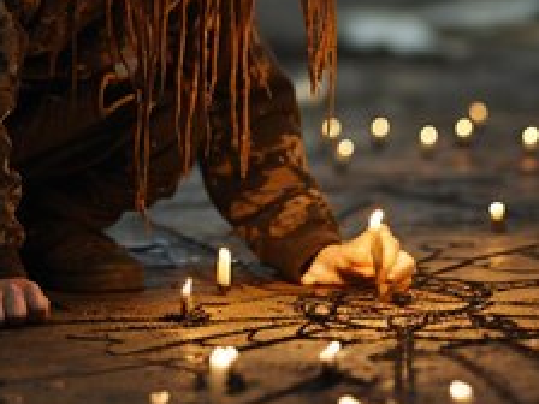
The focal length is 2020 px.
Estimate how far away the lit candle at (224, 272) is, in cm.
358.4
